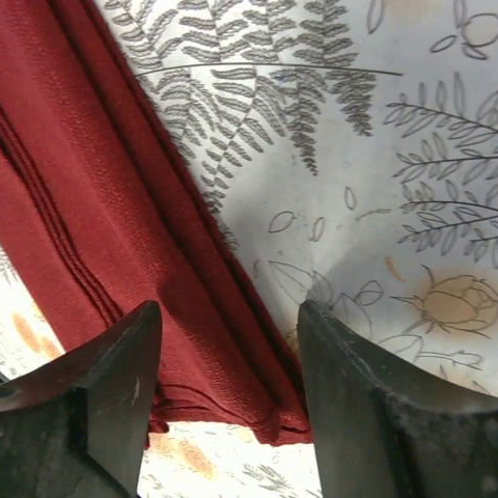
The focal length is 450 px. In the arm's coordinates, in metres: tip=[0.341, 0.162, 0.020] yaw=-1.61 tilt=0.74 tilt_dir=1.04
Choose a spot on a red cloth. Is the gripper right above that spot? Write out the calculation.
Red cloth: at (2, 73)
Spot straight below the gripper: (260, 284)
Error right in the image ~ -0.123 m
Error up in the image ~ 0.062 m
Image right, in the arm's axes = (cos(yaw), sin(yaw)) = (cos(-1.61), sin(-1.61)) = (-0.039, -0.999)
Image up, in the arm's axes = (-sin(yaw), cos(yaw)) = (0.999, -0.039)
Move = error right * image right + error up * image up = -0.123 * (-0.039, -0.999) + 0.062 * (0.999, -0.039) = (0.067, 0.120) m
Goal = tip + move = (0.341, 0.162) + (0.067, 0.120) = (0.408, 0.282) m
Distance to move = sqrt(0.067**2 + 0.120**2) = 0.137 m
Lined up (within 0.02 m)? 0.137 >= 0.02, so no
